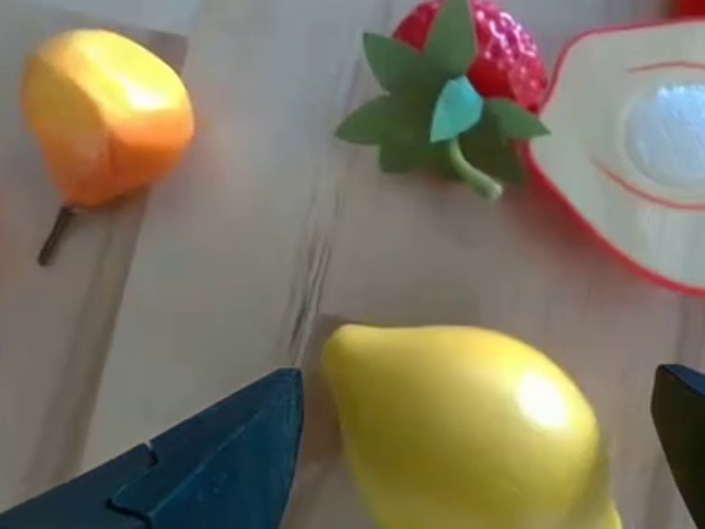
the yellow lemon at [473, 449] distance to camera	0.09 meters
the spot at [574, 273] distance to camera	0.13 meters
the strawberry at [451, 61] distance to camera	0.11 meters
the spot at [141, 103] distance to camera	0.12 meters
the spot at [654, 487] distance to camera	0.12 meters
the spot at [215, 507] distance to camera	0.07 meters
